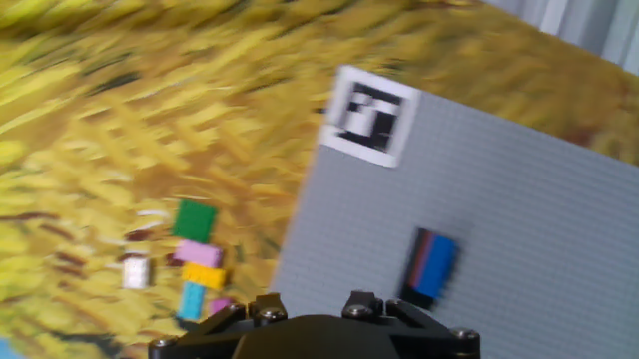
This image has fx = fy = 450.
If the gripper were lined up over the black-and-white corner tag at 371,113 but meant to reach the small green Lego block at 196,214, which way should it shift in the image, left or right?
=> Left
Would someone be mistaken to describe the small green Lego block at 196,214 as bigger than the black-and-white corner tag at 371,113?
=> Yes
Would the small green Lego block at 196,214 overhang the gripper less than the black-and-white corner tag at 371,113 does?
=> Yes
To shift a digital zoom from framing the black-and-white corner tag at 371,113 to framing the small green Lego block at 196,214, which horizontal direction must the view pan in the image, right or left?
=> Left
